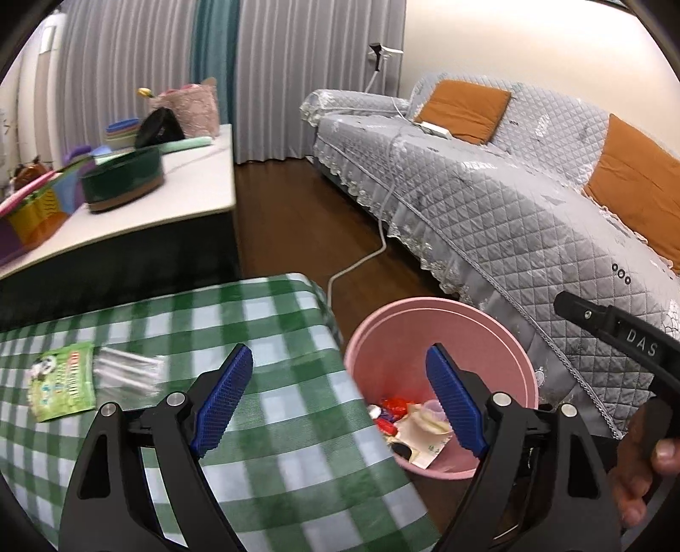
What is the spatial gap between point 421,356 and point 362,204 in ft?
2.552

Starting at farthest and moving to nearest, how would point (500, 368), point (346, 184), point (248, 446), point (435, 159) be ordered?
point (346, 184)
point (435, 159)
point (500, 368)
point (248, 446)

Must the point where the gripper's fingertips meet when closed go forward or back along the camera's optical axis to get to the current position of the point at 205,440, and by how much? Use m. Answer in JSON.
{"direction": "back", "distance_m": 0.073}

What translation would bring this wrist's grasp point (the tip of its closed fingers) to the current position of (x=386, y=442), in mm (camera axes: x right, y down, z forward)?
(36, 93, 41)

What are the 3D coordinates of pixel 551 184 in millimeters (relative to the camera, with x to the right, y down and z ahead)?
(647, -284, 571)

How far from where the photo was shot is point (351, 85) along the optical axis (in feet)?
5.737

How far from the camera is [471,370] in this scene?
35.7cm

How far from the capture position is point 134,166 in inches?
9.60

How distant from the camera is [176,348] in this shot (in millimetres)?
217

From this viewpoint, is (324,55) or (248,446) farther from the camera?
(324,55)

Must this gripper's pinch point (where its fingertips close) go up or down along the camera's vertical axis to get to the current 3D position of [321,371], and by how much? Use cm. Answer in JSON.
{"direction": "down", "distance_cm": 4.8}

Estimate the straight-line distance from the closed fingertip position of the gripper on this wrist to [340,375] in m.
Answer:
0.100

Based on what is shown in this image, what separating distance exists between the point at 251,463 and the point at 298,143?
2.182m

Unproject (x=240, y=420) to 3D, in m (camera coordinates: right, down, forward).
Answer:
(-0.079, 0.114, 0.175)

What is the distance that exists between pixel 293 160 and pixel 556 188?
1.898m

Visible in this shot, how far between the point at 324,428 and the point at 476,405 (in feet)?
0.475

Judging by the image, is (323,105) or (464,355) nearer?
(464,355)

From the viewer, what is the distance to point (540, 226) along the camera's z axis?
1.297ft

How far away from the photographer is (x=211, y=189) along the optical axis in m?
0.287

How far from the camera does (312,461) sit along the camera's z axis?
0.510ft

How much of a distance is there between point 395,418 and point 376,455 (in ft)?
0.925

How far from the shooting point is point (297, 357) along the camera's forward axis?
229 millimetres

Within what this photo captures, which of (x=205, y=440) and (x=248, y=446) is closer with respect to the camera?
(x=205, y=440)

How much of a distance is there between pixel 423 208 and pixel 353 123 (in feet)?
2.126

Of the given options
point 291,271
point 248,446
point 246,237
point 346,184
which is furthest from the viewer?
point 346,184

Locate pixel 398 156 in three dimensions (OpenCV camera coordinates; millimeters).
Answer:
(188, -393, 772)

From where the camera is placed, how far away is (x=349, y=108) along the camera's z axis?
54.44 inches
